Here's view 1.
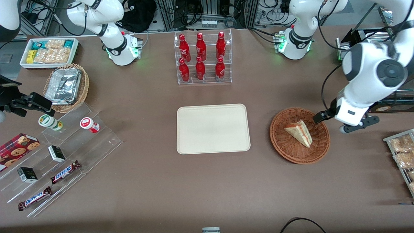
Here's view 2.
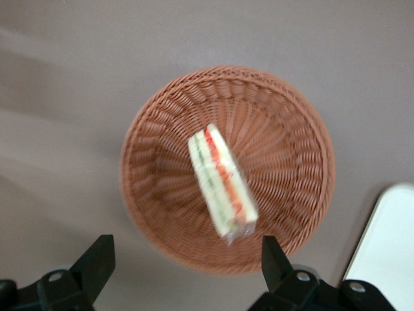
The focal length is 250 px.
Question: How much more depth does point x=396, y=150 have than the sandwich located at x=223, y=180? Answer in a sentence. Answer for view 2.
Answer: Depth difference is 8 centimeters.

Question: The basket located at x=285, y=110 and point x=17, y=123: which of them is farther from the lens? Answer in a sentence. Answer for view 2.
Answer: Point x=17, y=123 is more distant.

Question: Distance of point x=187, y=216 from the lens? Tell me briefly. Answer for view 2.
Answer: Roughly 40 centimeters from the viewpoint.

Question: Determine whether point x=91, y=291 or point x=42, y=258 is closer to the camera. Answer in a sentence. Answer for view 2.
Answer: The nearer one is point x=91, y=291.

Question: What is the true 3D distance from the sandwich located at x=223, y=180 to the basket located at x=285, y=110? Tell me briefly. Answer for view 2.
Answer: Somewhere around 13 centimeters.

